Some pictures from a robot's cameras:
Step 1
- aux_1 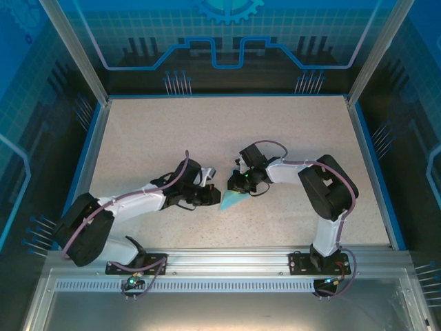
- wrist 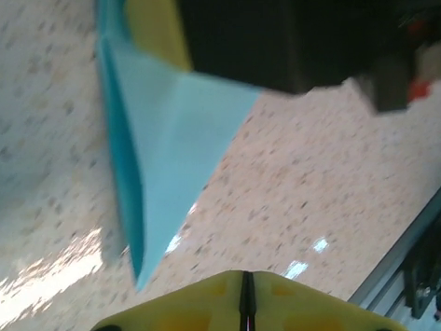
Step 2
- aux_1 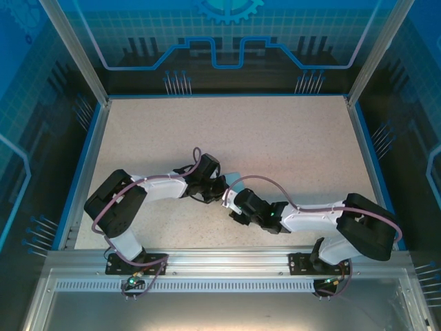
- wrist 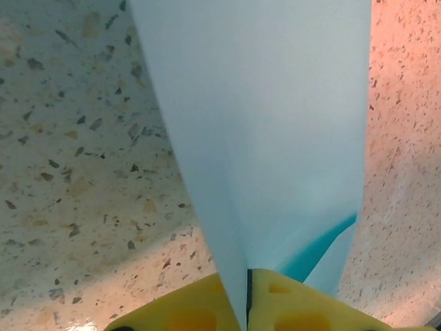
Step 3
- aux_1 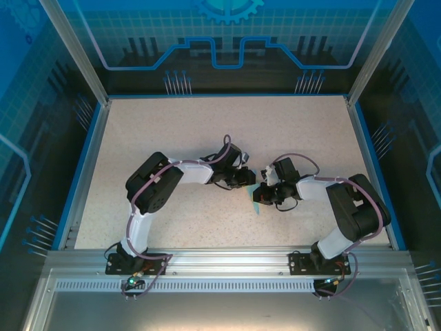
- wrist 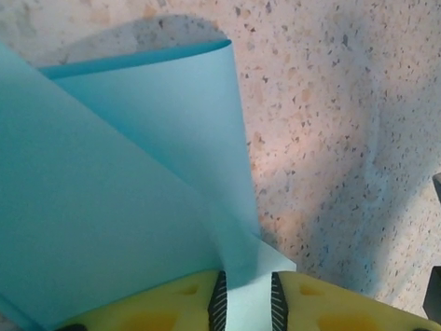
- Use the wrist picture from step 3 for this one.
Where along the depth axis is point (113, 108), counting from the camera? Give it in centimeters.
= 6.8
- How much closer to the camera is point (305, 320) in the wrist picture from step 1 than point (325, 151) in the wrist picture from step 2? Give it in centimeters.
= 7.0
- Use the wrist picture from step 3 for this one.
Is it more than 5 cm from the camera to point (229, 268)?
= Yes.
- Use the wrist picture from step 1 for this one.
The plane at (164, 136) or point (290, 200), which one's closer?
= plane at (164, 136)
